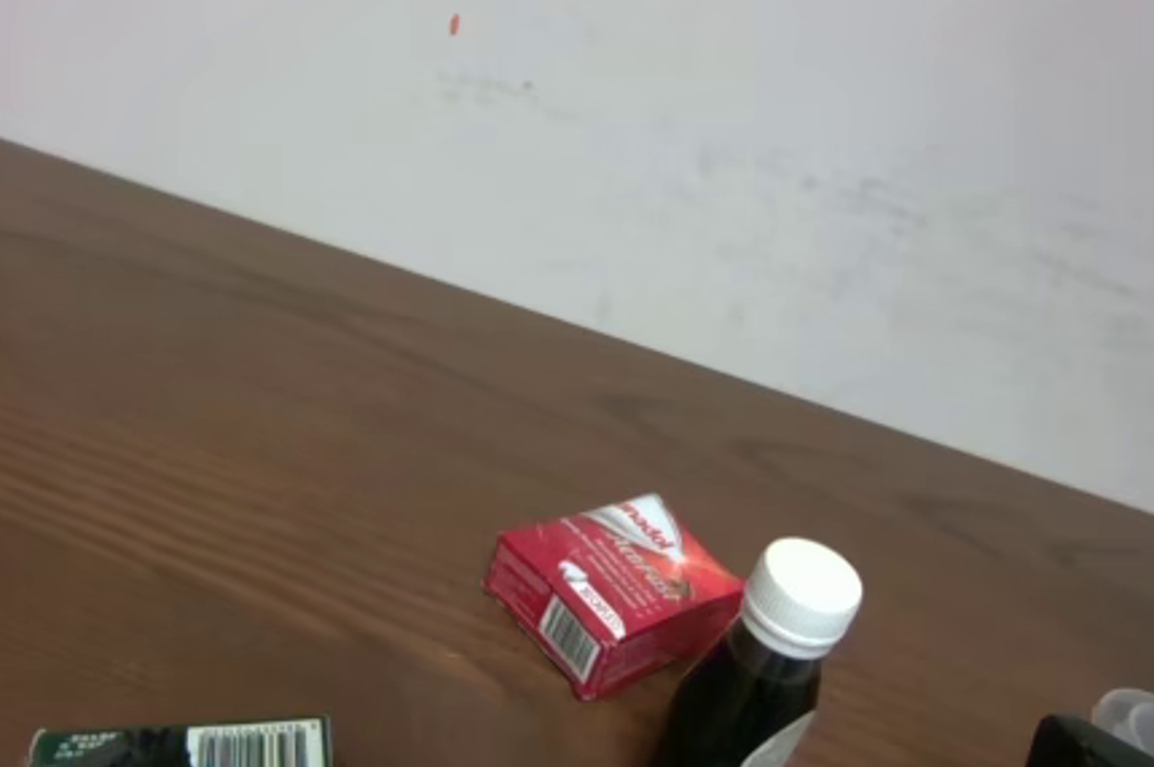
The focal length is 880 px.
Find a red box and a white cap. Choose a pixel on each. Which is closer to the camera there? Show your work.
Red box: at (610, 585), depth: about 33.5 cm
White cap: at (806, 588), depth: about 24.3 cm
Compare the depths: 24.3 < 33.5
Closer: white cap
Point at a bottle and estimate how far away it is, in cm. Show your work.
Location: (739, 714)
Edges: (691, 670), (800, 735)
Size in pixels = sqrt((800 - 691)^2 + (735 - 670)^2) = 127 px
Physical size: about 3.8 cm
Distance from the camera = focal length * physical size / size in pixels = 880 * 3.8 / 127 = 26.3 cm
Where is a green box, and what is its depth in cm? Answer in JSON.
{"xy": [264, 760], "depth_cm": 20.6}
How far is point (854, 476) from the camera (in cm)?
55.3
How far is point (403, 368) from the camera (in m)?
0.517
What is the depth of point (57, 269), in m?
0.514
